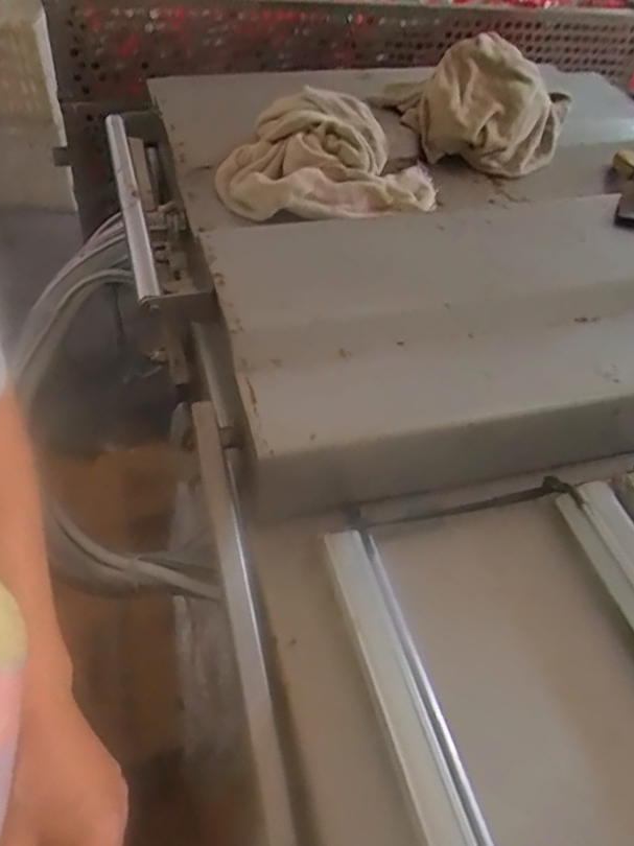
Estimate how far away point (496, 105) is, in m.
0.746
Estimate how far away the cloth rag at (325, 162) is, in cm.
70.8
